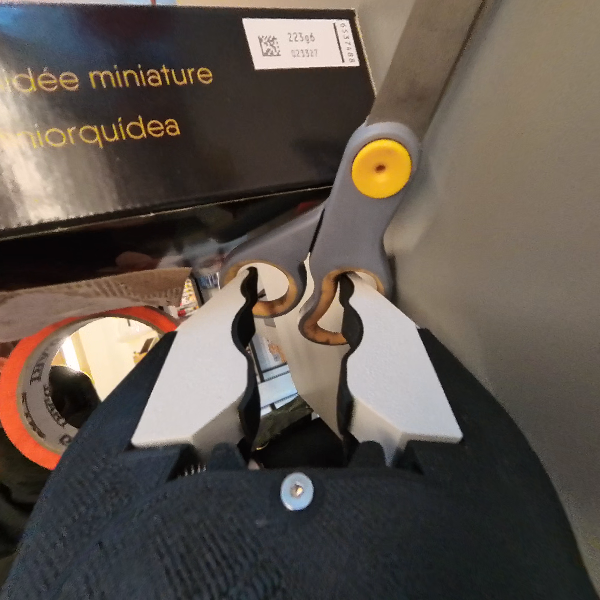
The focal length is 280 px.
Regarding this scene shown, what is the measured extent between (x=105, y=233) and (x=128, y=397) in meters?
0.05

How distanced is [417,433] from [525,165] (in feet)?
0.22

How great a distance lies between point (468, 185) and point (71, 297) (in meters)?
0.14

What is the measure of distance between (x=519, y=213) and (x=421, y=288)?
45 millimetres

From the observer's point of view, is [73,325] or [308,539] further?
[73,325]

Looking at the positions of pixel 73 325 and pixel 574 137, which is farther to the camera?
pixel 73 325

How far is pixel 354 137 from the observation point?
8.0 centimetres

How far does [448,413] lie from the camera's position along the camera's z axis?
2.66 inches

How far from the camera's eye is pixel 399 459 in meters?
0.07

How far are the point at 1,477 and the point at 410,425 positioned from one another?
47.9 cm

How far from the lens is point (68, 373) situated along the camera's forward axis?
32.1 cm

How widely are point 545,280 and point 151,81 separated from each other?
117 millimetres

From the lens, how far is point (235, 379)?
77 millimetres

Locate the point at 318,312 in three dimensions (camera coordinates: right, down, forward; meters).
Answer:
(0.009, 0.006, 0.130)

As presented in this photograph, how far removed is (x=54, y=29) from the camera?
0.07 metres

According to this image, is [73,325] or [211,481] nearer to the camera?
[211,481]

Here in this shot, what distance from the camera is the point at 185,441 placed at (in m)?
0.06

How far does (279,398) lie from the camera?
4217mm

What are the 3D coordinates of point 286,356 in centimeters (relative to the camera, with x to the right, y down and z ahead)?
(-2.2, 9.5, 47.4)

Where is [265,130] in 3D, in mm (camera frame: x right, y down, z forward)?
(-11, -53, 87)

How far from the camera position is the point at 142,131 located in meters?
0.08
